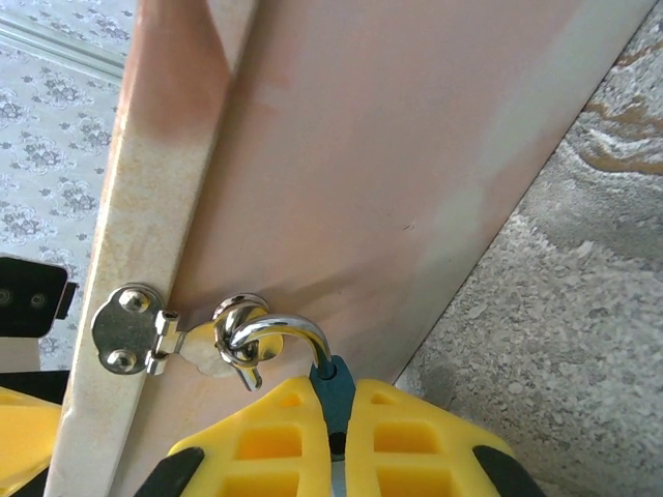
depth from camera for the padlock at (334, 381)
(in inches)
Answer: 3.5 in
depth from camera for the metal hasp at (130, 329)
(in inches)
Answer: 3.1 in
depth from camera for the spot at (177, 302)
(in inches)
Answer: 3.3 in
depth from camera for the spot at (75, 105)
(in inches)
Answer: 26.5 in
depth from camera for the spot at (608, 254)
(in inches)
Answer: 3.0 in
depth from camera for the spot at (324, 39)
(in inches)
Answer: 2.5 in
